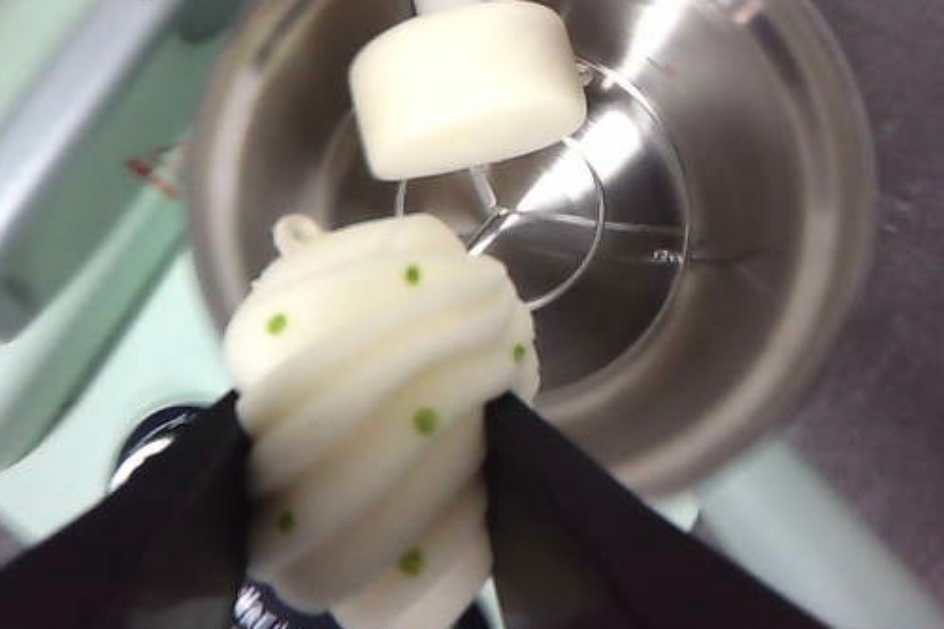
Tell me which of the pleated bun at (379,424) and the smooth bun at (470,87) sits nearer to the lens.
Going with the pleated bun.
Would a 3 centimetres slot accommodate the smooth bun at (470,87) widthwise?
No
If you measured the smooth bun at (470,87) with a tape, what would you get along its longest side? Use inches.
Looks like 2.5 inches.
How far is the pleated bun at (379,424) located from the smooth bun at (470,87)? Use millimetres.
They're about 127 millimetres apart.
